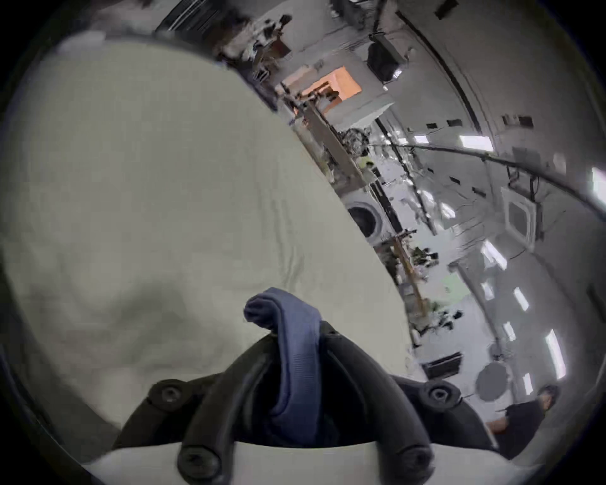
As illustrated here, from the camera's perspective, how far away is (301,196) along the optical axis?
56.4cm

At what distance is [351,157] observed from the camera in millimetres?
1548

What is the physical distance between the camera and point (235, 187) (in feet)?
1.041

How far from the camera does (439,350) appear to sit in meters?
3.279

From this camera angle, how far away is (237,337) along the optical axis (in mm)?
203

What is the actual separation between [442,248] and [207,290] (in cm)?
768.8

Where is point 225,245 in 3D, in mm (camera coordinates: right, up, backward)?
(-115, -3, -250)

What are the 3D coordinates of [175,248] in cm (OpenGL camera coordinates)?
(-15.4, -0.7, -18.3)

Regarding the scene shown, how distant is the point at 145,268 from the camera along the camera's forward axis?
5.66 inches

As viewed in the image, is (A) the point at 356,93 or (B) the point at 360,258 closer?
(B) the point at 360,258

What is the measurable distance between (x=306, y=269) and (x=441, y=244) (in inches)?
295.85

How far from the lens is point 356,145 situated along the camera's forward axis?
1482 millimetres

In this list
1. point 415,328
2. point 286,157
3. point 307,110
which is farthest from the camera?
point 415,328

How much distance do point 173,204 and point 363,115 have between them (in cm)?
662.9

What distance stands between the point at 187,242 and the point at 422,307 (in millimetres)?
2705

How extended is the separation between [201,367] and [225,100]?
64.1 centimetres

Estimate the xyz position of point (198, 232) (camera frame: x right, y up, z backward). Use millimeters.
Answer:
(-142, 14, -218)

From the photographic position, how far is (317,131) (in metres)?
1.423

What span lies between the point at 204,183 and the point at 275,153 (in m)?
0.352

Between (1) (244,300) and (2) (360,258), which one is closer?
(1) (244,300)

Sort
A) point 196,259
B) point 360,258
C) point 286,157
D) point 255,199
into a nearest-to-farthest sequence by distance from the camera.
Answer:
point 196,259 → point 255,199 → point 286,157 → point 360,258

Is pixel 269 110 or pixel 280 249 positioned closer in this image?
pixel 280 249

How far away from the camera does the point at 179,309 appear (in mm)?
159
